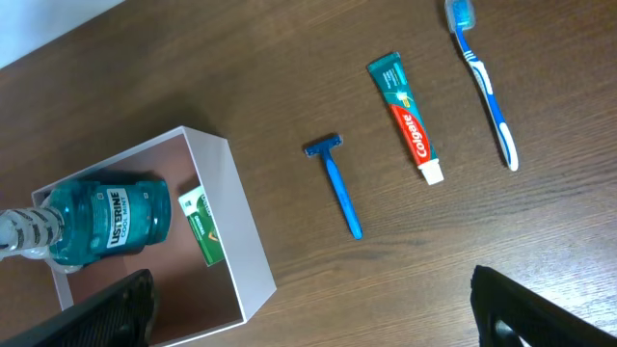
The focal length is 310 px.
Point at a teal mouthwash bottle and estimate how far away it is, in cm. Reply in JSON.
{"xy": [99, 221], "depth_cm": 28.3}
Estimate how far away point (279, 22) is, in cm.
37.6
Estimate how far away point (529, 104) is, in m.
0.318
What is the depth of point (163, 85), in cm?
40.5
